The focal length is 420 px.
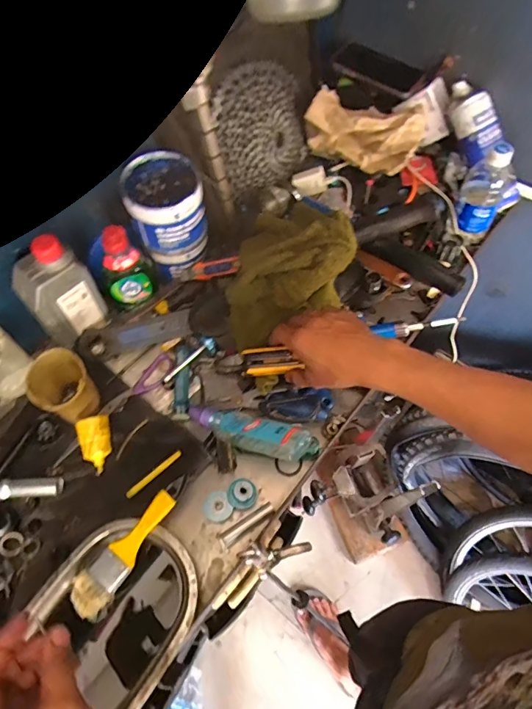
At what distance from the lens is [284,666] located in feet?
3.76

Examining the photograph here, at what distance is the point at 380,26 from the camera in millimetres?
745

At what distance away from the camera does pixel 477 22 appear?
61.6 centimetres

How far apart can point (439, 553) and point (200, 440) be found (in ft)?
3.24

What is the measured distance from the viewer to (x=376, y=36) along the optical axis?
2.504 feet

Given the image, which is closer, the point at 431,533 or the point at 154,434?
the point at 154,434

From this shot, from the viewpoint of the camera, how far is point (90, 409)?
56.5 cm

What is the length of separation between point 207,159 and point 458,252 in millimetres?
409

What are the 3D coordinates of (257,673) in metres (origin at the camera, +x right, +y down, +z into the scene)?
(-0.023, 0.859, 1.140)

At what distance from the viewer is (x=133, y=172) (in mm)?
561

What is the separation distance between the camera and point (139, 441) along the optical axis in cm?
55.0

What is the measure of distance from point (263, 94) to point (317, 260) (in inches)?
10.93

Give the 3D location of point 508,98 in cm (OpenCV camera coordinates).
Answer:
(39.1, -41.4, 68.4)

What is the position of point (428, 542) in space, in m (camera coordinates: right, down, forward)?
(0.468, 0.539, 1.218)

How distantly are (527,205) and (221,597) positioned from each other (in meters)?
0.81

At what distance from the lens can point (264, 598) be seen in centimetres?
120.9

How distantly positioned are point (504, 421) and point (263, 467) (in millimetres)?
287

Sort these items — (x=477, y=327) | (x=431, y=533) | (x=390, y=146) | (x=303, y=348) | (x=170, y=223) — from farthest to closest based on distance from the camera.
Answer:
(x=431, y=533) > (x=477, y=327) > (x=390, y=146) > (x=170, y=223) > (x=303, y=348)

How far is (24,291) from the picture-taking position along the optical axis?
0.52m

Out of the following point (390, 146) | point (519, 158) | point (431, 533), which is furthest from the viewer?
point (431, 533)

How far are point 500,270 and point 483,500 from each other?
76.9 centimetres

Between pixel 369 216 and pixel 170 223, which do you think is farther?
pixel 369 216

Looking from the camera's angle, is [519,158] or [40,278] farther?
[519,158]
